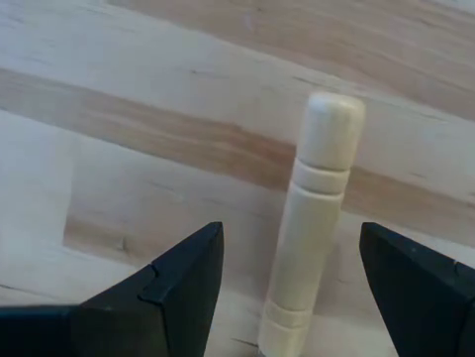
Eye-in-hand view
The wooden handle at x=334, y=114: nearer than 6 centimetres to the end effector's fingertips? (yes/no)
Yes
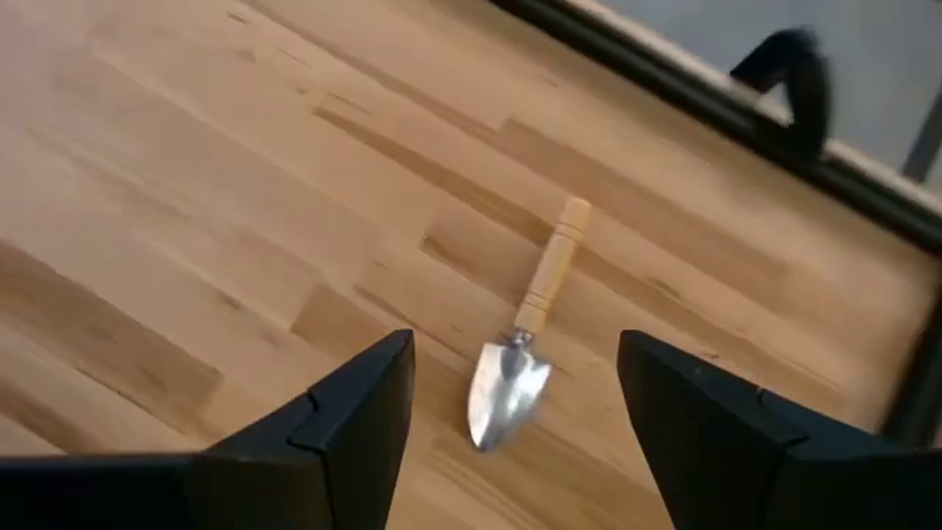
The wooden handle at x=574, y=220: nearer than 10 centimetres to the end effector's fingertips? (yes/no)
No
